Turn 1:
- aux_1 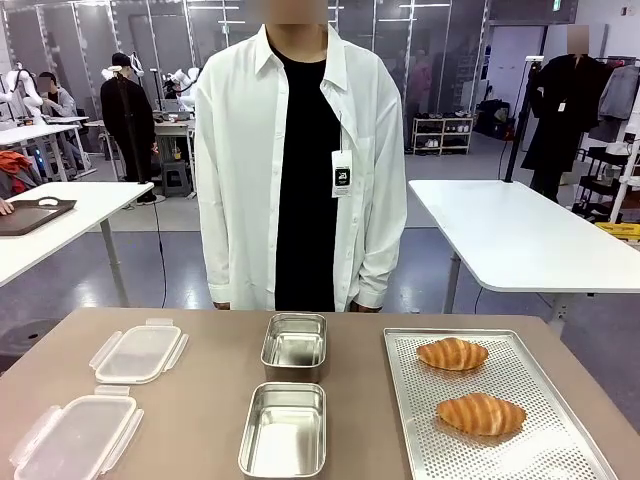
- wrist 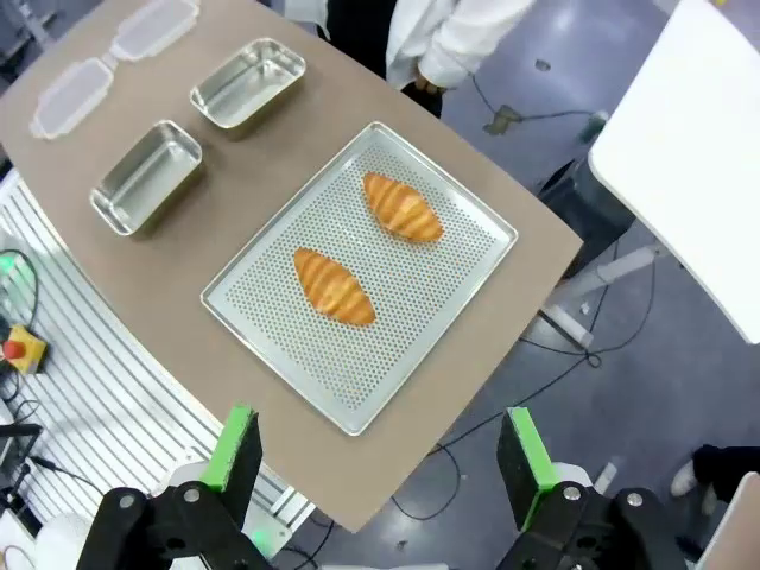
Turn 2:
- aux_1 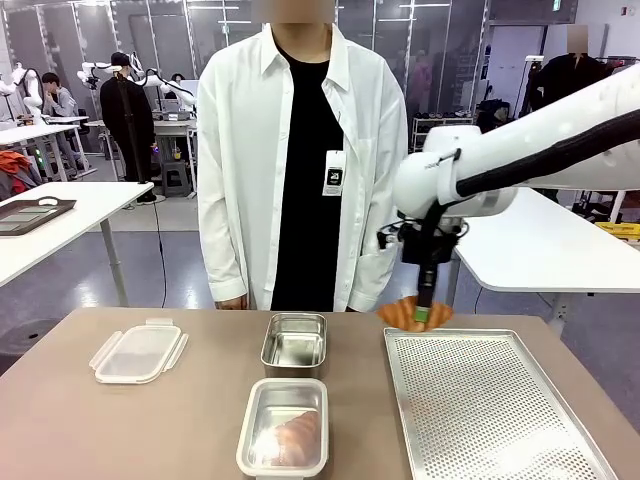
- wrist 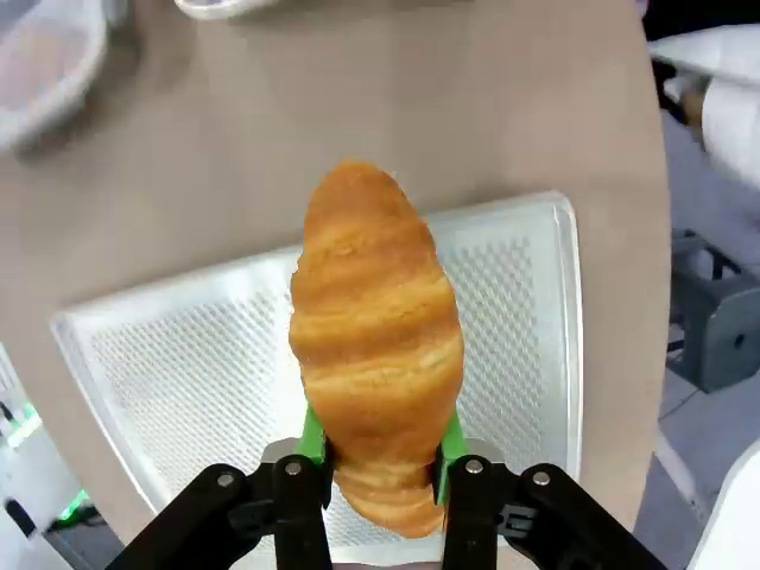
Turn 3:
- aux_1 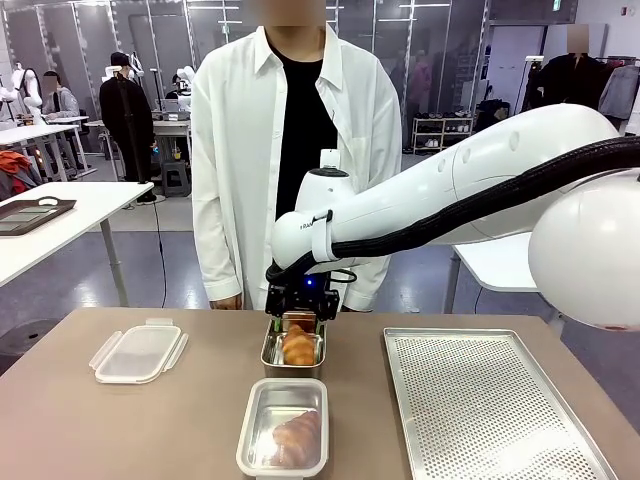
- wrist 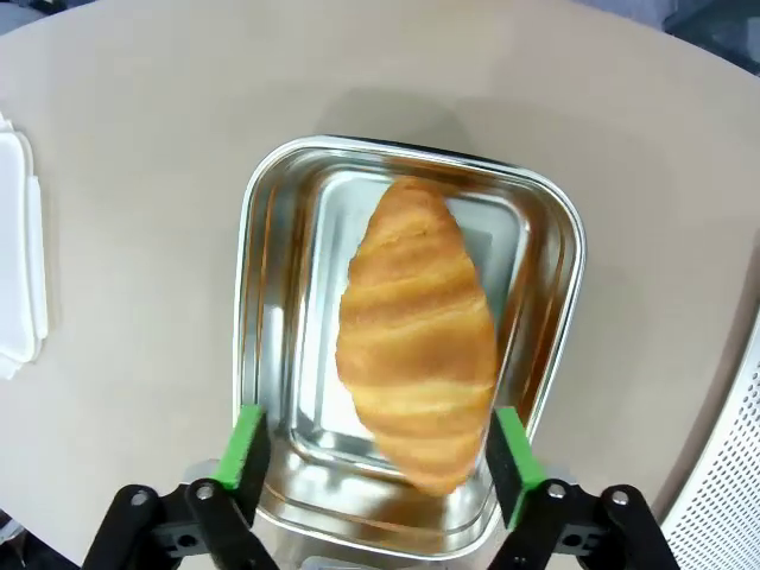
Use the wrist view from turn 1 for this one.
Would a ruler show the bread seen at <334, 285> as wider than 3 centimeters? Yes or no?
yes
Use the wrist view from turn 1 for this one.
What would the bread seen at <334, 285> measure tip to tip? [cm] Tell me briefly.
At its longest, the bread seen at <334, 285> measures roughly 14.5 centimeters.
